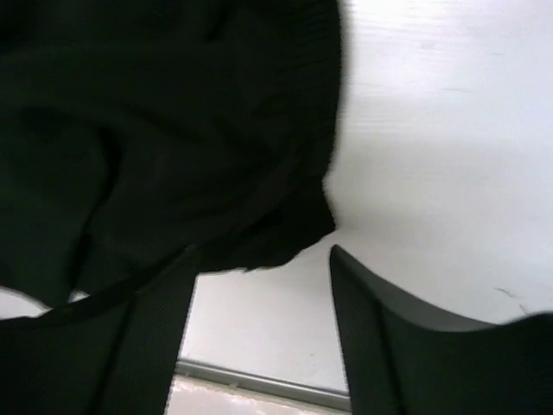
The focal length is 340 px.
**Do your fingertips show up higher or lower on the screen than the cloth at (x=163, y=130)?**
Lower.

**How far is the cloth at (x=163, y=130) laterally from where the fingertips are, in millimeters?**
Left 77 mm.

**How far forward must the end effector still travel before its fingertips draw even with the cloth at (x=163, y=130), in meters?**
Approx. 0.122 m.

